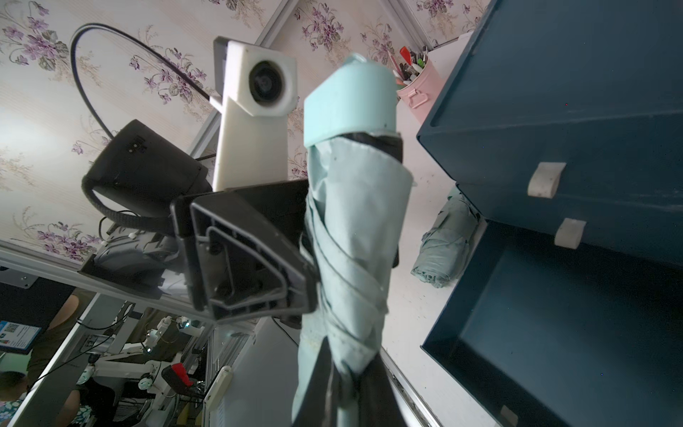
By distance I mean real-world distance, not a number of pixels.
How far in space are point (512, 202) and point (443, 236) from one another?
0.410ft

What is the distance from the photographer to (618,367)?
0.687ft

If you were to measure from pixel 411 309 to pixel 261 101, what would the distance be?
1.169 feet

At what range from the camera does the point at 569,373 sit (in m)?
0.229

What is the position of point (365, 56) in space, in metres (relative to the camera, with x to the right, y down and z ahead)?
(0.070, -0.457, 0.753)

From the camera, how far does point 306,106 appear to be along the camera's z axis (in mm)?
100

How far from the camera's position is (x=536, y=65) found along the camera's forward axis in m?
0.148

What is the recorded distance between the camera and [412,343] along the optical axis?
36.0cm

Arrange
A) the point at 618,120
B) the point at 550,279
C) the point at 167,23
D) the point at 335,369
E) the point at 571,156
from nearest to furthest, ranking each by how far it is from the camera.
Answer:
1. the point at 335,369
2. the point at 618,120
3. the point at 571,156
4. the point at 550,279
5. the point at 167,23

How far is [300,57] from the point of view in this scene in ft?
2.202

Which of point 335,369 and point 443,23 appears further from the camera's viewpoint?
point 443,23

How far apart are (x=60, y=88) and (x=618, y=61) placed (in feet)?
2.633

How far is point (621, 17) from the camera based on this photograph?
122mm

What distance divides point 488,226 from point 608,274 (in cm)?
11.1

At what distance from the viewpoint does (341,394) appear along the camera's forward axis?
2.79 inches

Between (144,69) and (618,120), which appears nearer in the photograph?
(618,120)

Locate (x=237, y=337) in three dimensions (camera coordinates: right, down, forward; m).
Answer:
(-0.356, 0.394, 0.807)

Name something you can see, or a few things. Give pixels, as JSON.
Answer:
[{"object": "umbrella", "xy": [354, 230]}]
